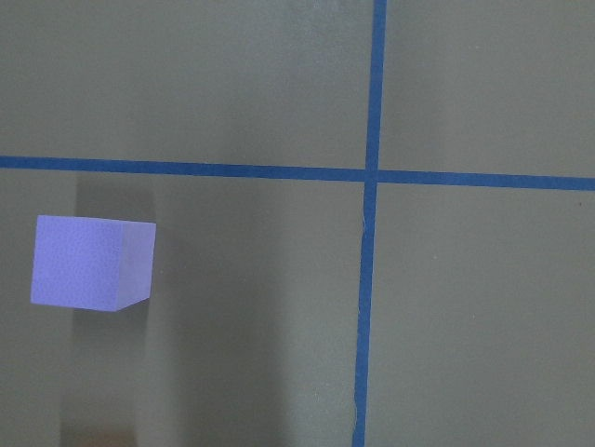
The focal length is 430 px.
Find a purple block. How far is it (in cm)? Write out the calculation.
Location: (88, 264)
Opposite edges: (88, 309), (96, 218)
Apparent span = sqrt((96 - 88)**2 + (309 - 218)**2) = 91 px
True span ~ 6.2 cm
Depth = focal length * true span / apparent span = 430 * 6.2 / 91 = 29.3 cm
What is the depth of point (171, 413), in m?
0.352
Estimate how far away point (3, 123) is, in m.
0.354
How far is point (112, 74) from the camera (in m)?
0.350
